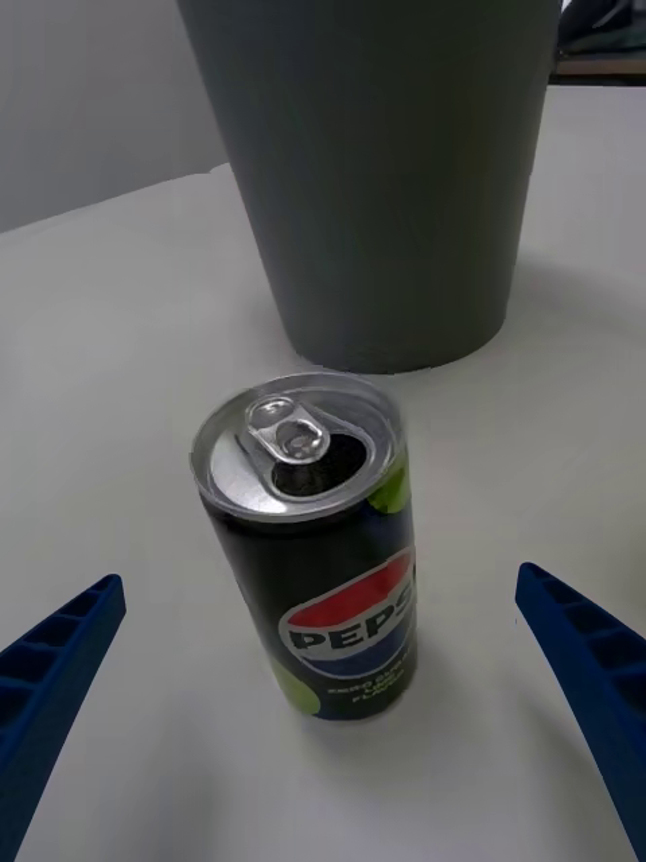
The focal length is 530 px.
The physical width of the can at 318,551 comes out to 5 centimetres.
The camera is separated from the can at 318,551 by 11 centimetres.
In camera coordinates, the gray bin at 378,174 has a depth of 24 centimetres.
